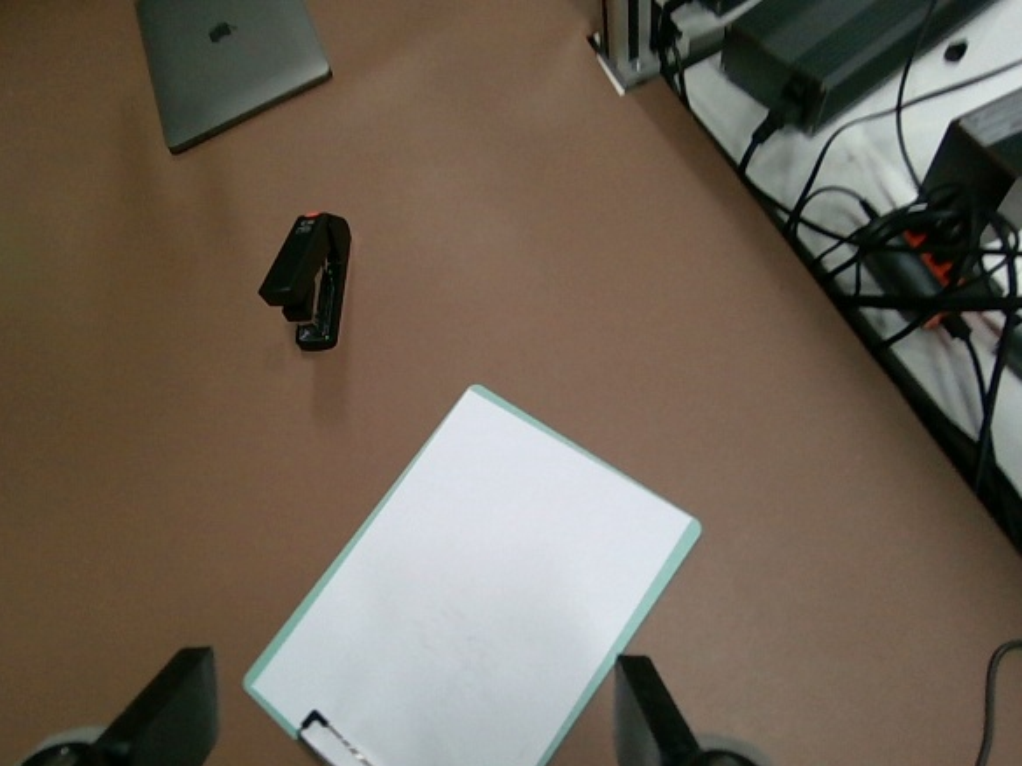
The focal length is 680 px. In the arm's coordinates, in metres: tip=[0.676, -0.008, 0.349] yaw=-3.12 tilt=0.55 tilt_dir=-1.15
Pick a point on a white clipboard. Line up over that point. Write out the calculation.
White clipboard: pixel (440, 660)
Going straight down, the gripper lands at: (564, 686)
Offset right in the image: about -0.091 m
Offset up in the image: about 0.020 m
Image right, in the arm's axes = (cos(yaw), sin(yaw)) = (cos(-3.12), sin(-3.12)) = (-1.000, -0.022)
Image up, in the arm's axes = (-sin(yaw), cos(yaw)) = (0.022, -1.000)
Move = offset right * image right + offset up * image up = -0.091 * (-1.000, -0.022) + 0.020 * (0.022, -1.000) = (0.091, -0.018) m
Target = tip + move = (0.676, -0.008) + (0.091, -0.018) = (0.767, -0.026) m
Length of the move = sqrt(0.091^2 + (-0.018)^2) = 0.093 m
Lined up already (within 0.02 m)? 0.093 >= 0.02, so no
